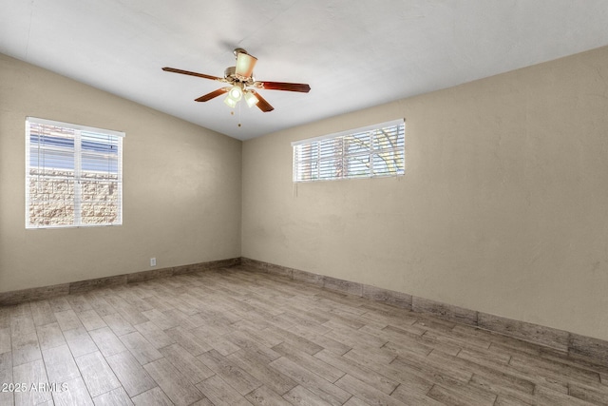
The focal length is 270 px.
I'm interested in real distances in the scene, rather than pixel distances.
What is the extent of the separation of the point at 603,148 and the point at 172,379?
3926 millimetres

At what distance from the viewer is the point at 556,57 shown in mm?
2457

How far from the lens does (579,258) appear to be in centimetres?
237

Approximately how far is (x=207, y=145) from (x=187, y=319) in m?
3.41

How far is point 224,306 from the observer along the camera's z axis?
3.42 m

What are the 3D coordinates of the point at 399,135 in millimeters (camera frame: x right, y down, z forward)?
(1260, -890, 3543)

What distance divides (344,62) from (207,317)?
10.4 feet

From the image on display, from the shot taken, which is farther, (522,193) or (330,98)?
(330,98)

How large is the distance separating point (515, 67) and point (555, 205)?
1.39m

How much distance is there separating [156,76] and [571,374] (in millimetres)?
5179

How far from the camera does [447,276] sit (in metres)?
3.09

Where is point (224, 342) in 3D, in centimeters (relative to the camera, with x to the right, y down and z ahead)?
(-74, 130, 250)

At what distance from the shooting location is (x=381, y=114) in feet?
12.1

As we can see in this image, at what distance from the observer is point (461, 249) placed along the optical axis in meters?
3.00

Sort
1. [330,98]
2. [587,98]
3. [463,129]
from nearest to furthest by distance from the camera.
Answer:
[587,98] < [463,129] < [330,98]

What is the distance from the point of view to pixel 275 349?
2396 mm

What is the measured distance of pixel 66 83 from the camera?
3.81 m

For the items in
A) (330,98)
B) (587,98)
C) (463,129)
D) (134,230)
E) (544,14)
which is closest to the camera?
(544,14)

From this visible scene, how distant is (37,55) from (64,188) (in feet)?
5.56

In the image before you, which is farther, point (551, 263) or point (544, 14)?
point (551, 263)

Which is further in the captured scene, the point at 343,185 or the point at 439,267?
the point at 343,185

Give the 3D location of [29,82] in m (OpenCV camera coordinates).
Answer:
(-3.62, -1.59, 3.54)

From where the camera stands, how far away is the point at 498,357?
2.30m
